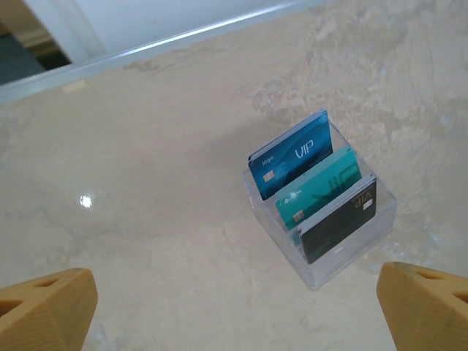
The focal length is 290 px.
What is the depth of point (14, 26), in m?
0.441
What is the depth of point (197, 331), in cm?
26.7
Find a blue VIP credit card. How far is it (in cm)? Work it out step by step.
Location: (283, 159)
Endpoints: (254, 180), (329, 127)
Size in pixels = sqrt((329 - 254)^2 + (180 - 127)^2) = 92 px
Real size: about 8.9 cm
Distance from the camera = focal length * real size / size in pixels = 290 * 8.9 / 92 = 28.1 cm
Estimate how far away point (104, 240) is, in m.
0.314
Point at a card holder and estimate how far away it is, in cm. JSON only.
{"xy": [316, 273], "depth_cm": 26.6}
